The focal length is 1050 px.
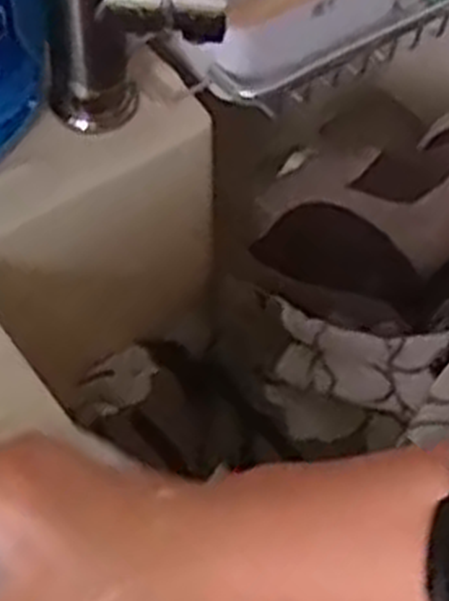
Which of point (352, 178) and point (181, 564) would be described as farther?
point (352, 178)

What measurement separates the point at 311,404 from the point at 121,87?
215 mm

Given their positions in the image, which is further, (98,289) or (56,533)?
(98,289)

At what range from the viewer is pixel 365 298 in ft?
1.94

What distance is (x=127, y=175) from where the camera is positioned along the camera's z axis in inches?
21.90

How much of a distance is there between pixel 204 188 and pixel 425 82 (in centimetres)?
26.1

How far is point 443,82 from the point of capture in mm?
758

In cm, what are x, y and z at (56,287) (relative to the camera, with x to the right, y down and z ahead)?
(-9.5, -0.7, 58.9)

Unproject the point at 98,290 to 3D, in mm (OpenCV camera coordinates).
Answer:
(-74, -6, 609)

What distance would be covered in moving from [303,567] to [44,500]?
8.8 cm

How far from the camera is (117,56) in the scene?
1.650 feet

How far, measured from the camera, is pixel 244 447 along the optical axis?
59.9cm

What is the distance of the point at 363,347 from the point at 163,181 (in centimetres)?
14.3

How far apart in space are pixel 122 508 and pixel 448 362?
277mm

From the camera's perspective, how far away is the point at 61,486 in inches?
13.99

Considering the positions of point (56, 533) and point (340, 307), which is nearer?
point (56, 533)

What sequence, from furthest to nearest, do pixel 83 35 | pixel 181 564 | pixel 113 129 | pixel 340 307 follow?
pixel 340 307, pixel 113 129, pixel 83 35, pixel 181 564

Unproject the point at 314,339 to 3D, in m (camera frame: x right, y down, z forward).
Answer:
(0.051, 0.022, 0.596)

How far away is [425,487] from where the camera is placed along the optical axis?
0.33 metres

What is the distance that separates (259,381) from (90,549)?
290 millimetres

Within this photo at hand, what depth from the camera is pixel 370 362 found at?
0.59 meters

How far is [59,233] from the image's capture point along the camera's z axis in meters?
0.56

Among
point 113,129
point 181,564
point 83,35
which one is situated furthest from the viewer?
point 113,129
